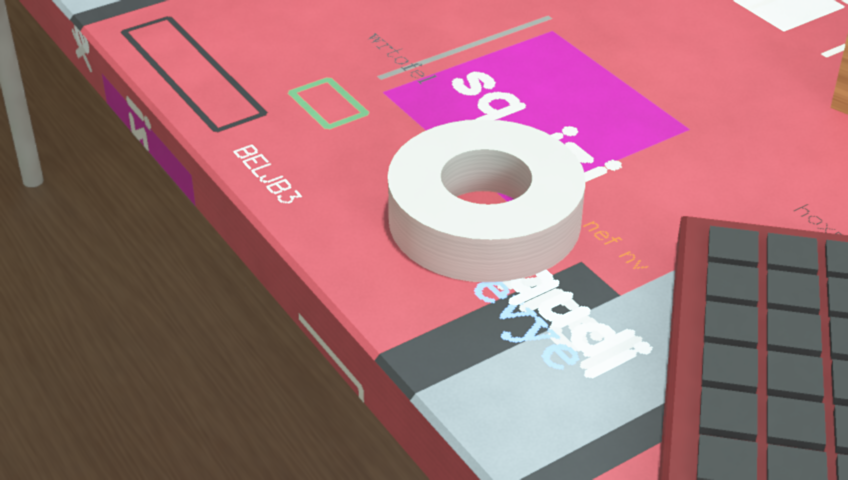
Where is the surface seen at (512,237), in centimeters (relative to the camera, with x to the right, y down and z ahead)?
(2.9, -0.1, 45.3)

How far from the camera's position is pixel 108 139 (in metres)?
2.068

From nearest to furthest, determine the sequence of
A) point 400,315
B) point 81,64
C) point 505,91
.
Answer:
1. point 400,315
2. point 505,91
3. point 81,64

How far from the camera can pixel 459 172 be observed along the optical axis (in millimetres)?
494

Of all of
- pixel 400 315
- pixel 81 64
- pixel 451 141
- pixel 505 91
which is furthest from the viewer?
pixel 81 64

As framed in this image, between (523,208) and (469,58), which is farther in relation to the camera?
(469,58)

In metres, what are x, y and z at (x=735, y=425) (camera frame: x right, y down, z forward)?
(0.089, 0.053, 0.392)

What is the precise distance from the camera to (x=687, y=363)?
0.415 metres

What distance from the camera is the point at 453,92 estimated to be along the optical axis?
55.2 cm

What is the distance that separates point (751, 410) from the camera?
39.6cm

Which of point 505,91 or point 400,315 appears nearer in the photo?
point 400,315

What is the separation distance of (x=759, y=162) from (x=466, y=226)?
0.129 m

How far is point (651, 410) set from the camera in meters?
0.419

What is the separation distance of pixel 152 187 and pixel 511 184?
154.2cm

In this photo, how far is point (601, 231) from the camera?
1.592 feet

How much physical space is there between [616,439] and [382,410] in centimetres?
8.0

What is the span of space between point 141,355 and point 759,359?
138.0cm

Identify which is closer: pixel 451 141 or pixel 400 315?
pixel 400 315

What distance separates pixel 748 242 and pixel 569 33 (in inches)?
6.53

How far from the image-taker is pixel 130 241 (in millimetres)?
1885

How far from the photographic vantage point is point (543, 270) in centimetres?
46.8

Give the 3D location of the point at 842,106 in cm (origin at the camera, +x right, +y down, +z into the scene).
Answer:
(16.4, -5.2, 54.1)

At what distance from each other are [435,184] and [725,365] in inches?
4.77
